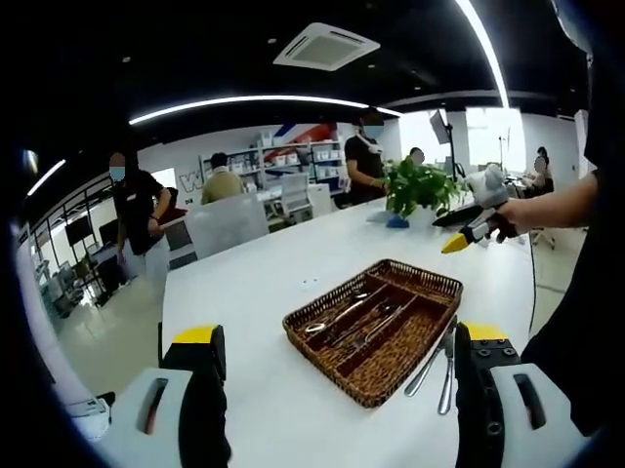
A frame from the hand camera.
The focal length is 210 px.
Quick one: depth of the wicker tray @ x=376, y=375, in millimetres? 288 millimeters
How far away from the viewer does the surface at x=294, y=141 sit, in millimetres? 5483 millimeters
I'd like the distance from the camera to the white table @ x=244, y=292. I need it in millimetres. 584 millimeters
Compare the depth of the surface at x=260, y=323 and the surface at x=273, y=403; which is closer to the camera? The surface at x=273, y=403
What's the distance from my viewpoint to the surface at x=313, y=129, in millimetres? 5728 millimeters
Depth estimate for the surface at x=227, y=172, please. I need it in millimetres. 2112 millimeters
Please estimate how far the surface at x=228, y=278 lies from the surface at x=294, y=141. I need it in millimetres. 5716 millimeters
